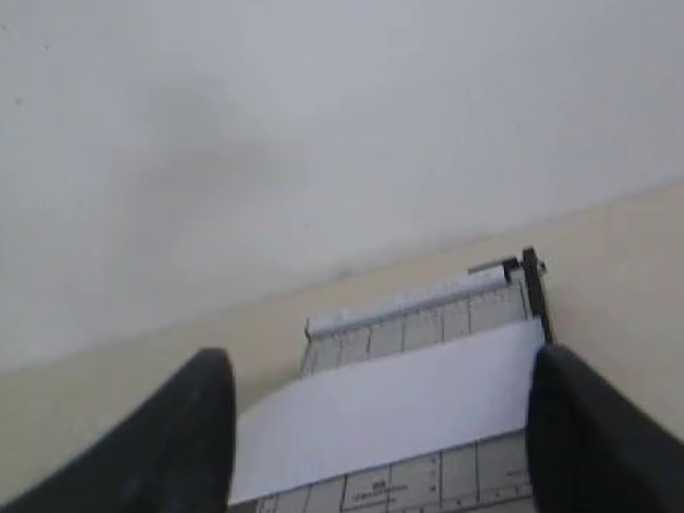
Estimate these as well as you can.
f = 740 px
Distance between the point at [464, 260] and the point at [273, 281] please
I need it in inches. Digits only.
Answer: 7.0
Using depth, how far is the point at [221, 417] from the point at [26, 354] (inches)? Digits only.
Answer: 28.2
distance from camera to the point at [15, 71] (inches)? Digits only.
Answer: 23.8
